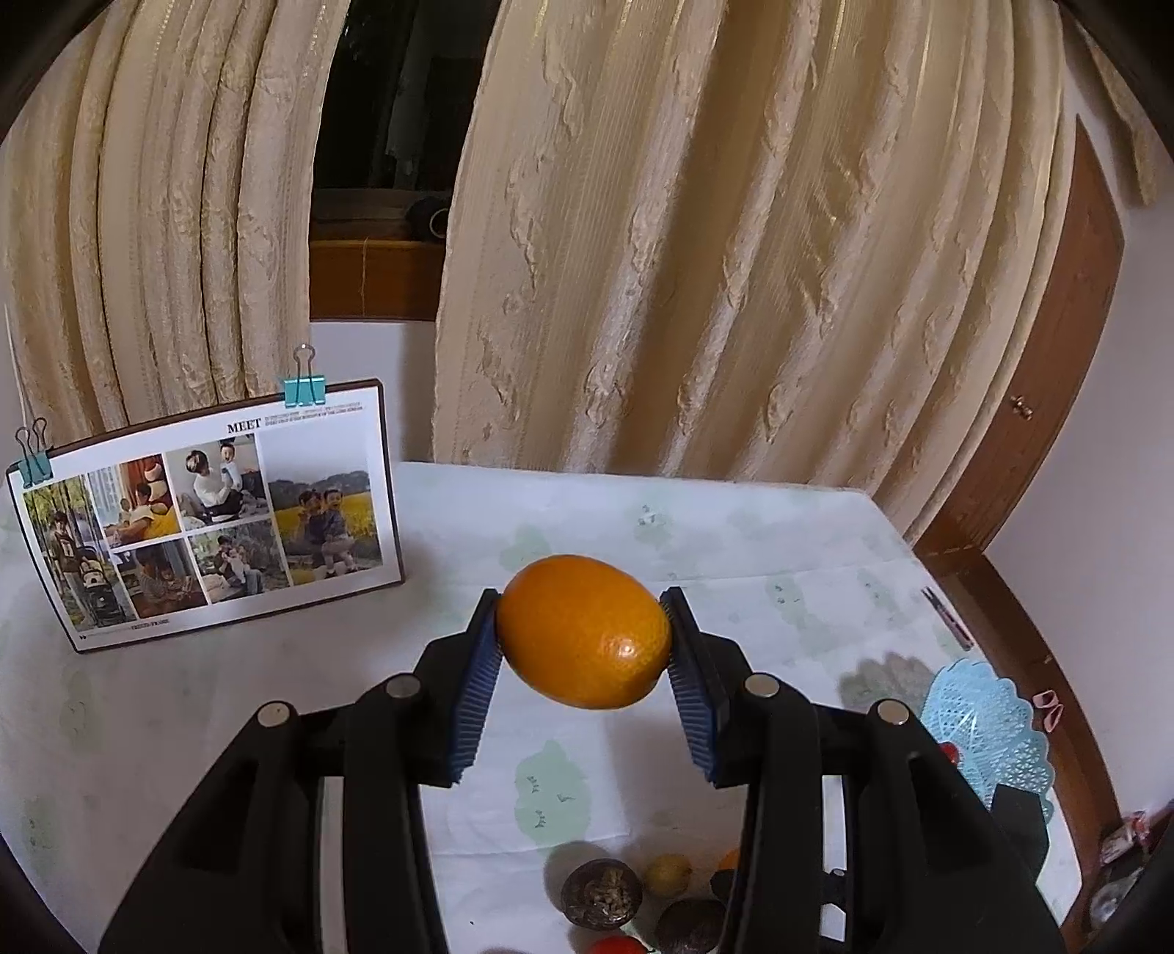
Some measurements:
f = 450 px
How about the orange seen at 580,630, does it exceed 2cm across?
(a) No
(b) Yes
(b)
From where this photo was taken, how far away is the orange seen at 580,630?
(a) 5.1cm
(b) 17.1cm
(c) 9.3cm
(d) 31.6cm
(c)
